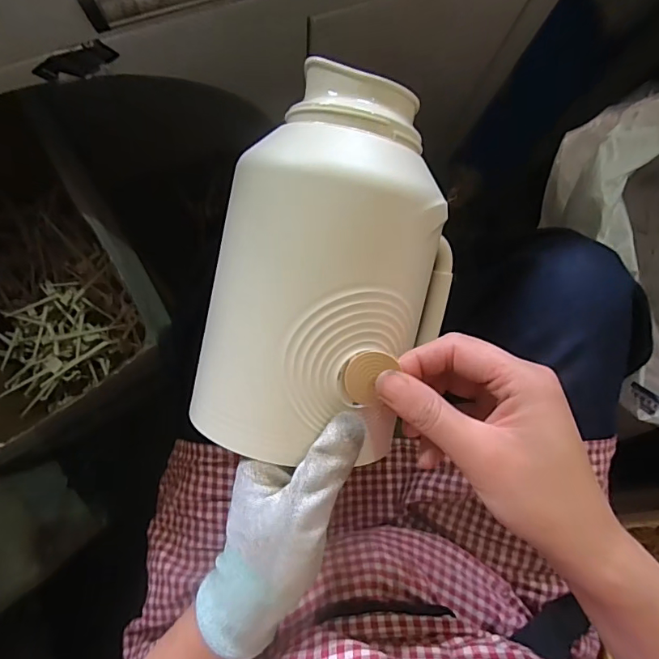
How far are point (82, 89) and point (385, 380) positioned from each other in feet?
2.07

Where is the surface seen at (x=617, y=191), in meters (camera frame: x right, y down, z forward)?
(0.280, -0.134, 0.458)

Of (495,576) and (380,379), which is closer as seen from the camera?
(380,379)

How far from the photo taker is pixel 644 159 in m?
0.45

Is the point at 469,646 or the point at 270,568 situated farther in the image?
the point at 469,646

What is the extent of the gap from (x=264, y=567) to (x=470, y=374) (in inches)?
5.80

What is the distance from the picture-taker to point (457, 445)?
9.16 inches

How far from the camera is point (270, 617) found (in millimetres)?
253

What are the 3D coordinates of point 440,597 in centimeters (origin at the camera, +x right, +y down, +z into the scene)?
(8.4, 20.2, 35.4)

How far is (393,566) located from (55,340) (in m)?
0.54

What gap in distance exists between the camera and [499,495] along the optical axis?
8.90 inches

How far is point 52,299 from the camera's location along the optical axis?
638 mm

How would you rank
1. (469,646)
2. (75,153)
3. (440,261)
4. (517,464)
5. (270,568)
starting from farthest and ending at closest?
(75,153)
(440,261)
(469,646)
(270,568)
(517,464)

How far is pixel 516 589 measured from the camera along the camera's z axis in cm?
39.4

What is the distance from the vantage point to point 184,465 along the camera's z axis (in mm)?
410

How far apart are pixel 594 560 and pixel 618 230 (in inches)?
13.89

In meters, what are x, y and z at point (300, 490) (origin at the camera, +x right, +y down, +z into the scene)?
(-0.015, 0.083, 0.244)

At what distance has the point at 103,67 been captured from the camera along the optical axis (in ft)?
1.17

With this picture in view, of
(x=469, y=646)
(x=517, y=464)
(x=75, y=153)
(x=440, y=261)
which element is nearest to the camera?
(x=517, y=464)

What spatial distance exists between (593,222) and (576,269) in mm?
129

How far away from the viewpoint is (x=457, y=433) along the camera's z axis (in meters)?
0.23

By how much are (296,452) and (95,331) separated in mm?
510

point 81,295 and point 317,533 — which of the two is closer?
point 317,533
